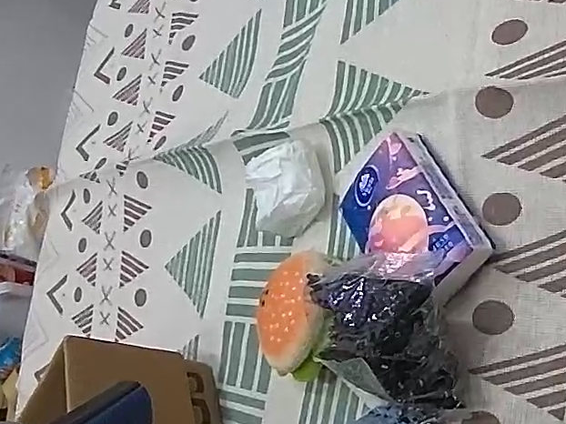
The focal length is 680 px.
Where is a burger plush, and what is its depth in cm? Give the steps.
Location: (288, 316)
Edges: (289, 256), (292, 374)
Apparent size = sqrt((292 - 289)^2 + (374 - 256)^2) = 118 px
Real size: about 5.7 cm
Depth = focal length * real size / apparent size = 680 * 5.7 / 118 = 32.8 cm
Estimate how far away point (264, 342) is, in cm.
32.4
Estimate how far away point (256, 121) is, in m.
0.423
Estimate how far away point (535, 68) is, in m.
0.280
